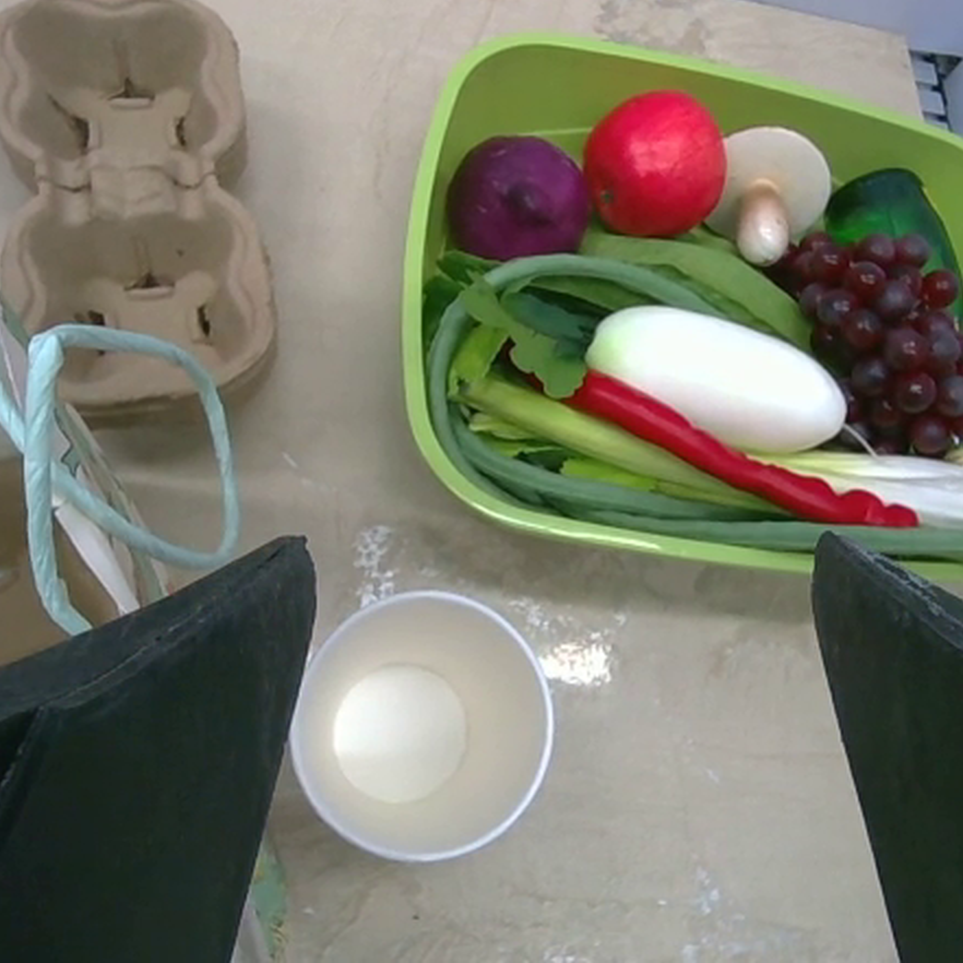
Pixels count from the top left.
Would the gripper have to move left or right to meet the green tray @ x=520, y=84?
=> Left
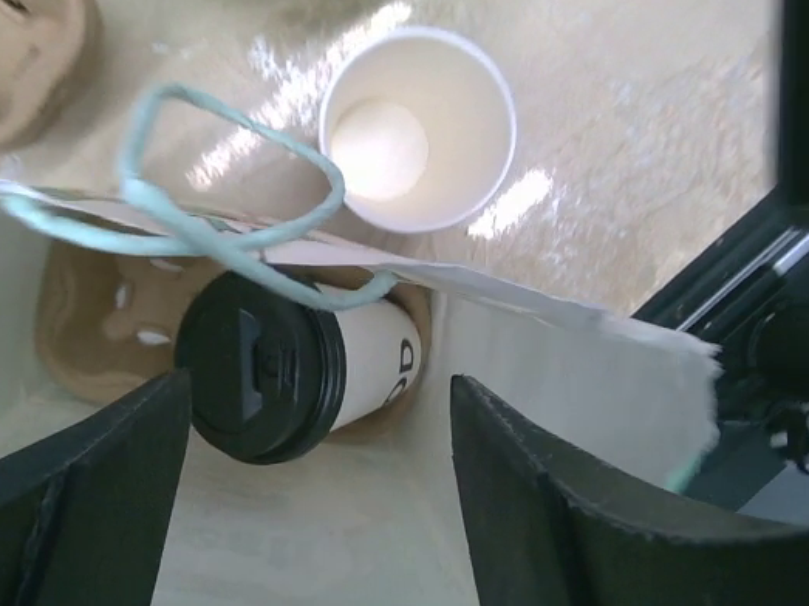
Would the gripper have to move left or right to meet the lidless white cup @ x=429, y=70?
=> Right
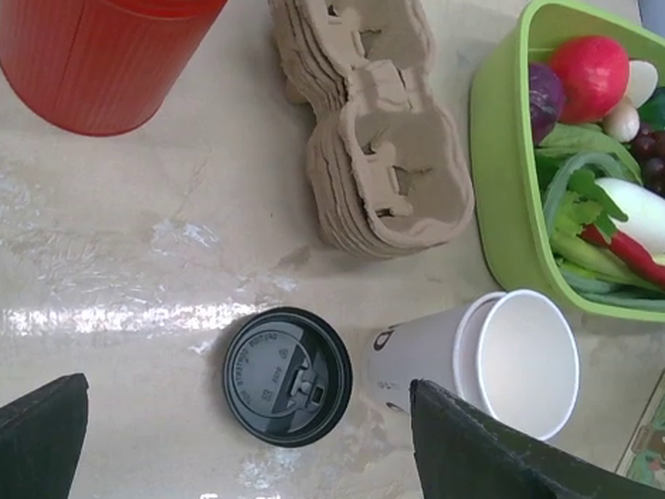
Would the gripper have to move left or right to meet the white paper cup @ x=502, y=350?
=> Right
